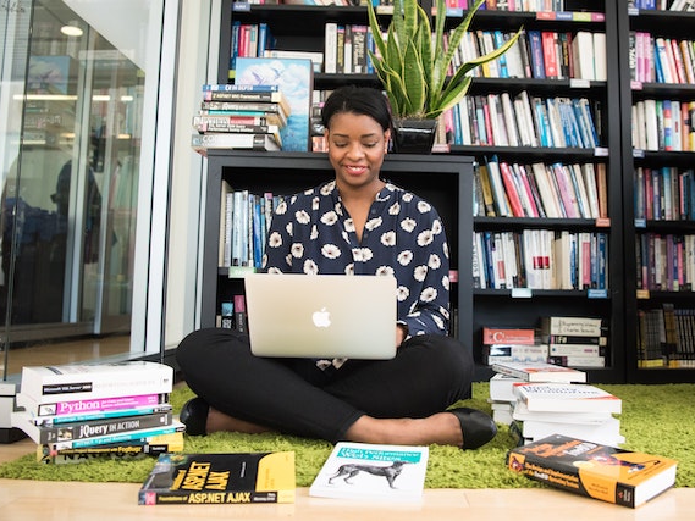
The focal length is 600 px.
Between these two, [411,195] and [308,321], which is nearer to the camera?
[308,321]

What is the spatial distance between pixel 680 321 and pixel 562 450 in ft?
6.78

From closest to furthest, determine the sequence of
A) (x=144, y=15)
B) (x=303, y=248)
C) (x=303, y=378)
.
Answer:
(x=303, y=378) → (x=303, y=248) → (x=144, y=15)

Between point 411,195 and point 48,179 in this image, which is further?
point 48,179

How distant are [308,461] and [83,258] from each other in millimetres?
2604

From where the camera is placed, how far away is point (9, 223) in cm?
207

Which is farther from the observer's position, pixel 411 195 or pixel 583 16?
pixel 583 16

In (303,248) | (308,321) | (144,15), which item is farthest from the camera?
(144,15)

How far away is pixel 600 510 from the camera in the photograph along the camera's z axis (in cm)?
92

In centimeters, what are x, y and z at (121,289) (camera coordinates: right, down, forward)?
(-114, 15, 303)

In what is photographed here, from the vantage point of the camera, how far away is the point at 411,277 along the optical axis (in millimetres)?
1594

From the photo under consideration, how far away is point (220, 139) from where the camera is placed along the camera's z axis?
1874 millimetres

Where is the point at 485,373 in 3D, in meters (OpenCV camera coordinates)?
(0.61, 0.50, 2.62)

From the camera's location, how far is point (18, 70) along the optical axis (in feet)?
7.32

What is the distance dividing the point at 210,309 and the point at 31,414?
29.1 inches

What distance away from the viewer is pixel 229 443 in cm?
129

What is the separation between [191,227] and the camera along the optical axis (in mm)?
2812

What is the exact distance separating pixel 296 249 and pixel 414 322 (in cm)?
40

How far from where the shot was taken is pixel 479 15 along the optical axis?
2.84 meters

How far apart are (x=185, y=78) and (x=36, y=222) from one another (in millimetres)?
1104

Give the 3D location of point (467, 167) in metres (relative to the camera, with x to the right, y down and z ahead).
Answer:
(0.37, -0.29, 1.87)

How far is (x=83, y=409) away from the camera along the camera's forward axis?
1119mm

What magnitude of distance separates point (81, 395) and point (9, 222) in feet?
3.98
